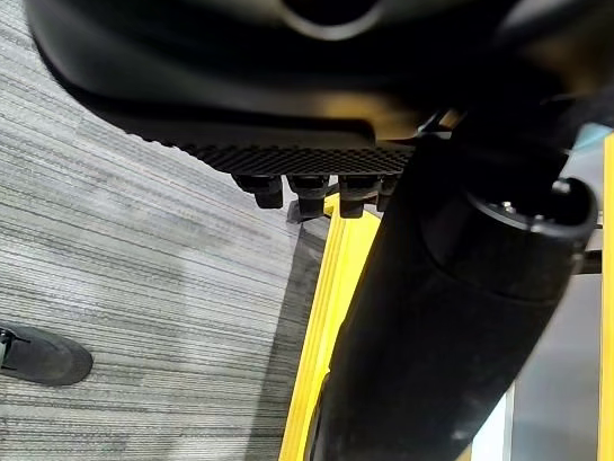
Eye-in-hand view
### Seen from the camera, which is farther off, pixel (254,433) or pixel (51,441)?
pixel (254,433)

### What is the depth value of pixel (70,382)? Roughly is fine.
approx. 48 centimetres

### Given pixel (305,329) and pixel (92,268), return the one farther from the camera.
pixel (305,329)

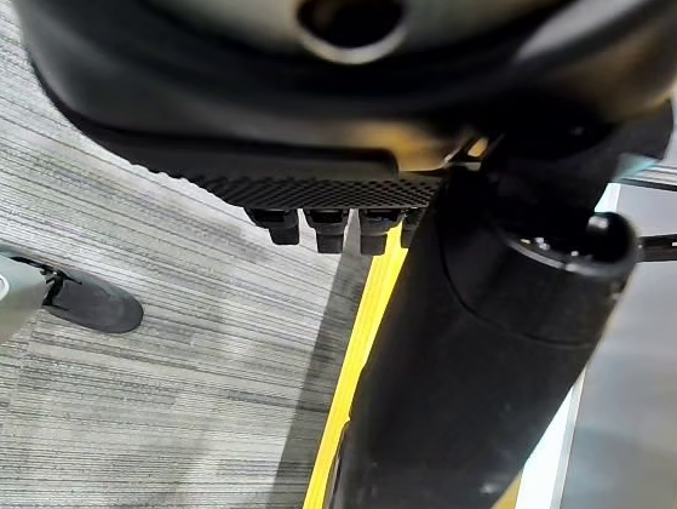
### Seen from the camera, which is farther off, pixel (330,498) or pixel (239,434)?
pixel (239,434)

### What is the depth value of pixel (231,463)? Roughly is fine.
approx. 56 centimetres

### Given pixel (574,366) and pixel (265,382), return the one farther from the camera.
pixel (265,382)

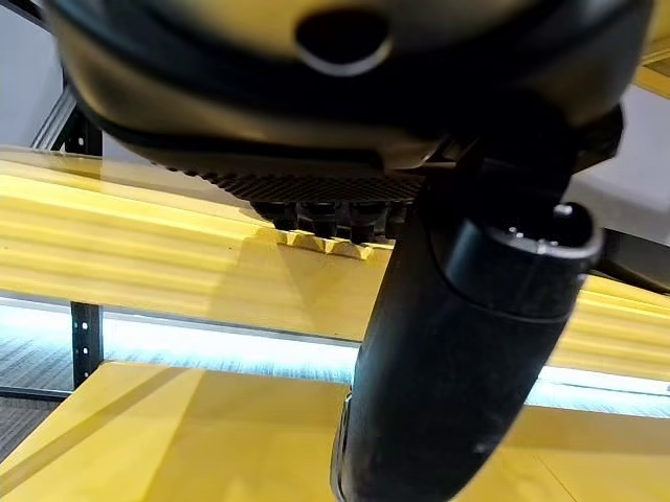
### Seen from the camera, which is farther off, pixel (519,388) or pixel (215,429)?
pixel (215,429)

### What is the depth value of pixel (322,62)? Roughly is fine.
approx. 5 centimetres

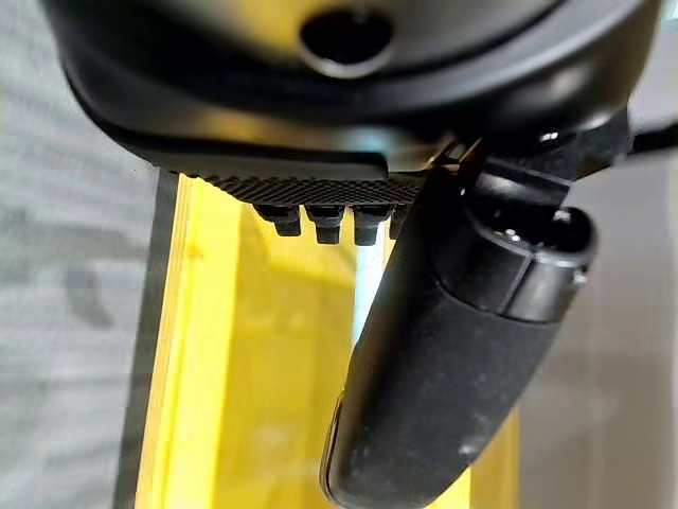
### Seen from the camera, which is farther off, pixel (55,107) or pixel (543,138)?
pixel (55,107)

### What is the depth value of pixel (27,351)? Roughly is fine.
approx. 45 centimetres

